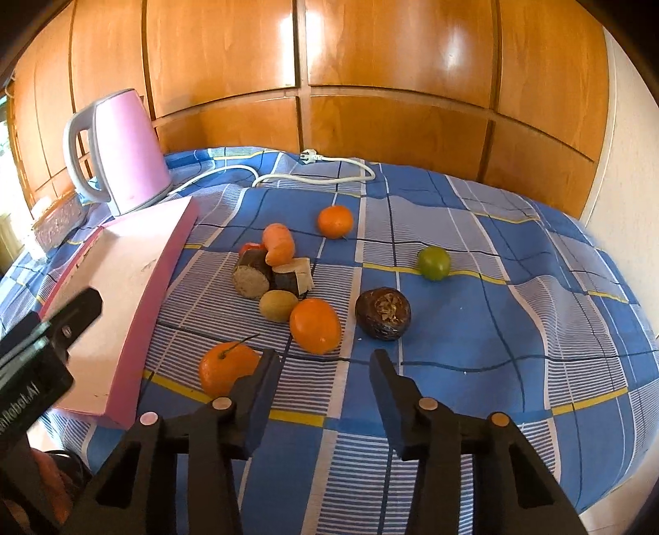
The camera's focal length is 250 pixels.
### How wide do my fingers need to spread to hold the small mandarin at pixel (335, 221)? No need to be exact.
That'd be about 4 centimetres.

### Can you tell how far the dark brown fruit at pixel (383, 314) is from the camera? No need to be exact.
Its depth is about 17 centimetres.

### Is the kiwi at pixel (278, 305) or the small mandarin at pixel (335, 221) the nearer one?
The closer one is the kiwi.

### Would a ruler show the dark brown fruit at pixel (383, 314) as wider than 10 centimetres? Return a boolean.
False

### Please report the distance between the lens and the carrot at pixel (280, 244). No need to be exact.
It's roughly 20 centimetres from the lens.

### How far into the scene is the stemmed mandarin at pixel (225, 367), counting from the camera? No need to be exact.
Its depth is about 13 centimetres.

